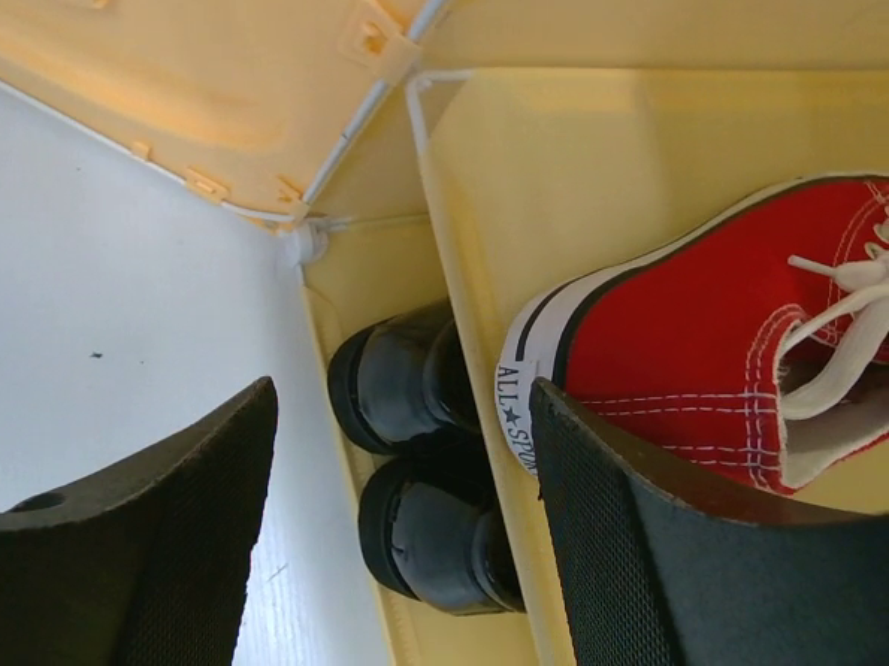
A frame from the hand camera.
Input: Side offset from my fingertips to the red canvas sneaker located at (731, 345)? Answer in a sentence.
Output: The left/right displacement of the red canvas sneaker located at (731, 345) relative to the tool tip is 8.1 centimetres to the right.
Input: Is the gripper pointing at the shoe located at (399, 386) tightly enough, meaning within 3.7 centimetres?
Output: Nope.
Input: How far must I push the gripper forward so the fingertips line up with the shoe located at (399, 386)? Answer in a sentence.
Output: The forward distance from the fingertips along the gripper's axis to the shoe located at (399, 386) is 6.0 centimetres.
